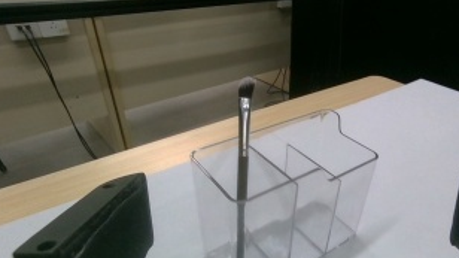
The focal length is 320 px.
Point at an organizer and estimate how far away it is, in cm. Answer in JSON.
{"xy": [306, 221], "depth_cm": 22.3}
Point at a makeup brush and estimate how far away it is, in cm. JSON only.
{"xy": [248, 84], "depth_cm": 22.1}
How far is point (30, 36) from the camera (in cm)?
105.6
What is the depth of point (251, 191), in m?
0.235
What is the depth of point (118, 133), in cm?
143.9
